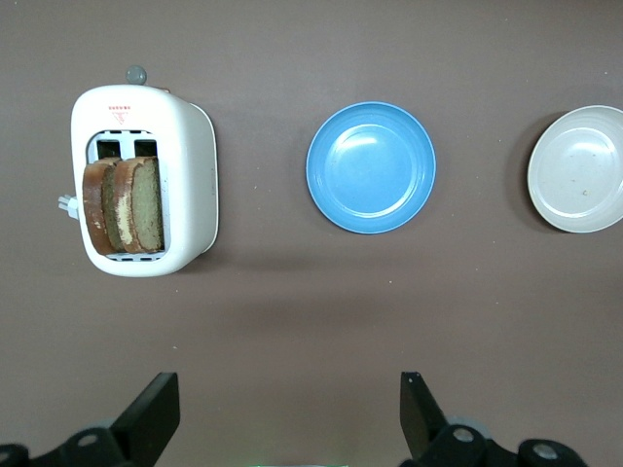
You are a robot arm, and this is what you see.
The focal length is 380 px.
Which direction and how far sideways to align the fingertips with the white toaster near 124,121?
Options: left 20.1 centimetres | right 20.1 centimetres
Answer: left 20.1 centimetres
How much should the hand move up or down, in its own frame, to line up with the bread slice near 137,177?
Options: down 10.5 centimetres | up 10.5 centimetres
Answer: up 10.5 centimetres
Horizontal alignment with the bread slice near 137,177 requires moving which way, left or right?
Options: right | left
Answer: left
How far vertically does the white toaster sit from the gripper's forward line, in the gripper's own frame?
Options: down 16.9 centimetres | up 16.9 centimetres
Answer: up 16.9 centimetres
What's the forward offset of the bread slice near 137,177 from the fingertips along the tool axis?
Options: 7.6 centimetres | 23.6 centimetres | 13.4 centimetres | 4.4 centimetres
Answer: 23.6 centimetres
How far should I advance the hand so its fingertips are level with the white toaster?
Options: 17.6 centimetres | 26.6 centimetres
Answer: 26.6 centimetres
